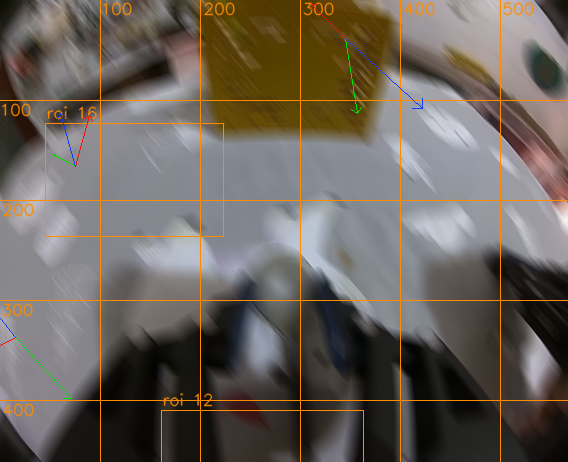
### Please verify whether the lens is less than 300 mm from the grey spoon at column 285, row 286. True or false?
true

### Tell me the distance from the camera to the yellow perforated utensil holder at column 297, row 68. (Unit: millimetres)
144 mm

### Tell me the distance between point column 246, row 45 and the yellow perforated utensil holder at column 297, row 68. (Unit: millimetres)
45 mm

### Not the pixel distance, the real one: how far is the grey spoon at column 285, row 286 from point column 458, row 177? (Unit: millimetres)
214 mm

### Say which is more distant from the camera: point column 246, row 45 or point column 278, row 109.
point column 278, row 109

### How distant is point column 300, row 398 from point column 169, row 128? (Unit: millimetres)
261 mm

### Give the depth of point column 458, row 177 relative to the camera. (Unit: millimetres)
181 mm

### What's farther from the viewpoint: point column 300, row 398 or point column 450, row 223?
point column 450, row 223

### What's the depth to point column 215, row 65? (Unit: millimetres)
137 mm

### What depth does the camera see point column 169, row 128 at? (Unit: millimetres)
202 mm

